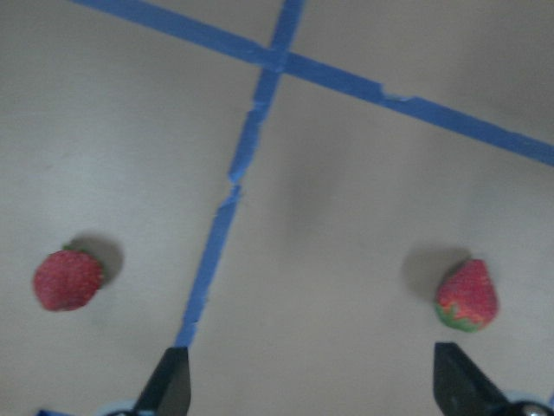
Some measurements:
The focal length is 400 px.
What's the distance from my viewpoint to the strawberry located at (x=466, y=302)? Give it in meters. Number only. 0.207
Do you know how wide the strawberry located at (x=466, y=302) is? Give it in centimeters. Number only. 3.2
